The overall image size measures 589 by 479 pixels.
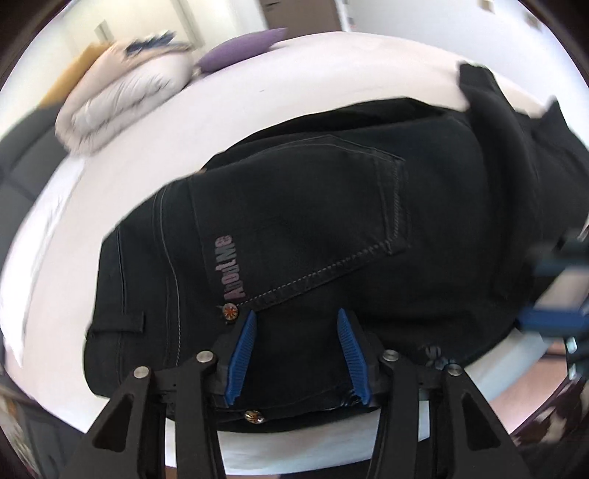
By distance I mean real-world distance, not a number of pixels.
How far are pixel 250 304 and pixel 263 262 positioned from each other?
0.028m

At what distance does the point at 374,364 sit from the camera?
7.4 cm

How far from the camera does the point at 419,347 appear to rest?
114mm

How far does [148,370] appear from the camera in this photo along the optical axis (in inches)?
2.54

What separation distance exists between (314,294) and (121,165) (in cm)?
57.1

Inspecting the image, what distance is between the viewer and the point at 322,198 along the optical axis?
14.7 cm

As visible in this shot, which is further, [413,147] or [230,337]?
[413,147]

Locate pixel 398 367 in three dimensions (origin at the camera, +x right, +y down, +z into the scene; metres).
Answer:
(0.039, 0.042, 0.070)

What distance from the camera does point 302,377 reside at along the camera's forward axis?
4.48 inches

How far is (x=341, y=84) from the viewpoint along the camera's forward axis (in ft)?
1.059

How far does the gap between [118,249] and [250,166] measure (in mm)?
155

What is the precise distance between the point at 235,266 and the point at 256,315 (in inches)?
1.39

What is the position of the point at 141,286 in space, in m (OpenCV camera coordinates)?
(-0.128, 0.025, 0.154)

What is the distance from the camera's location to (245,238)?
0.149 metres

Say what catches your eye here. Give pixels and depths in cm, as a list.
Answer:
- black pants (331, 206): 14.4 cm
- white bed (313, 66): 41.1 cm

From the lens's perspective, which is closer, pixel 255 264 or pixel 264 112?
pixel 255 264

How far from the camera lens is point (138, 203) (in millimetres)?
280

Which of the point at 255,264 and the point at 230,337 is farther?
the point at 255,264
